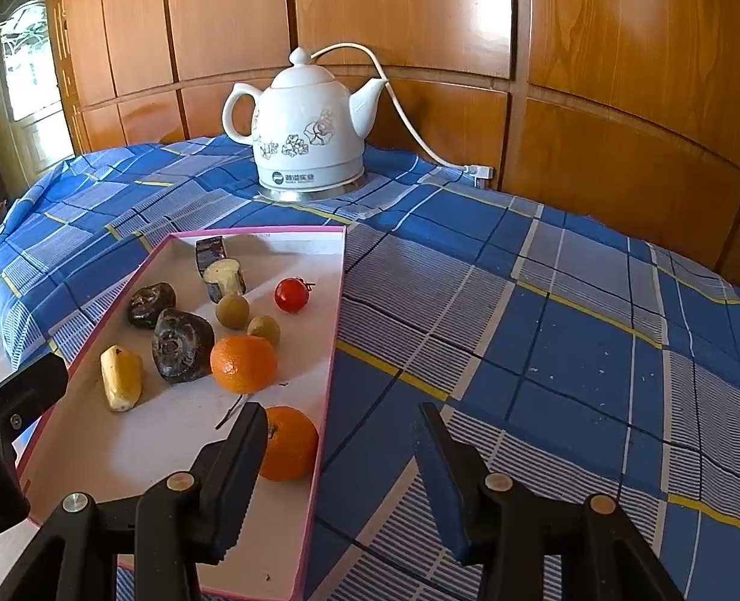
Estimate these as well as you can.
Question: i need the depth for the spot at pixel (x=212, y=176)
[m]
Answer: about 0.509 m

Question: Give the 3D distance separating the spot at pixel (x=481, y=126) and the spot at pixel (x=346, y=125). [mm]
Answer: about 205 mm

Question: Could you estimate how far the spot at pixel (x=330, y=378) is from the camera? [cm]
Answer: about 19.9 cm

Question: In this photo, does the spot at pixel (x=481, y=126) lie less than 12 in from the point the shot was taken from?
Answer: no

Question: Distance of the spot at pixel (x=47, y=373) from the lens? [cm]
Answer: about 9.4 cm

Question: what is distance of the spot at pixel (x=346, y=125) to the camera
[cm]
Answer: about 41.6 cm

